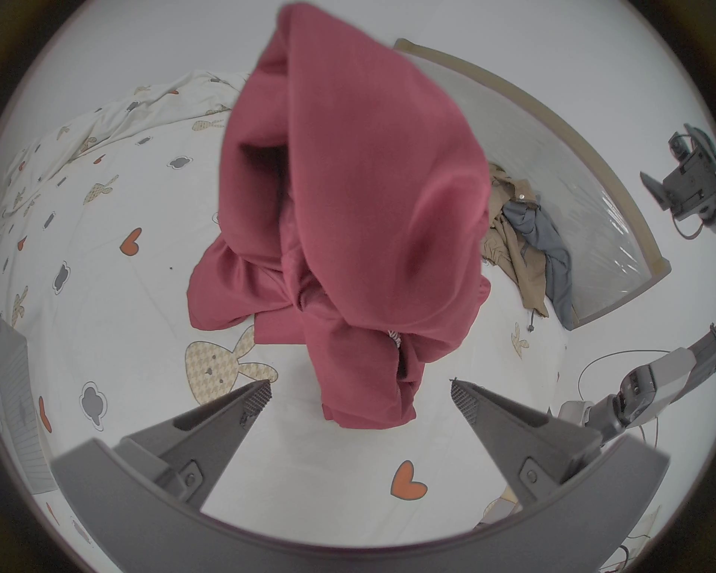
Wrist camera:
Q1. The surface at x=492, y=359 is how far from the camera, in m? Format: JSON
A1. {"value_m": 0.246}

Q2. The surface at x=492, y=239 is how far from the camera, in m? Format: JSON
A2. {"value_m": 0.370}

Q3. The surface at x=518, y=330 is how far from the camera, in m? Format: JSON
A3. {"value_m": 0.303}

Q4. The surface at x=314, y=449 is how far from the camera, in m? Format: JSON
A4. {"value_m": 0.135}

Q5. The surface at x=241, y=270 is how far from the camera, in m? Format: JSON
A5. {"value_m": 0.127}

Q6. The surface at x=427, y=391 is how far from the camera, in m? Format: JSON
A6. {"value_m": 0.193}

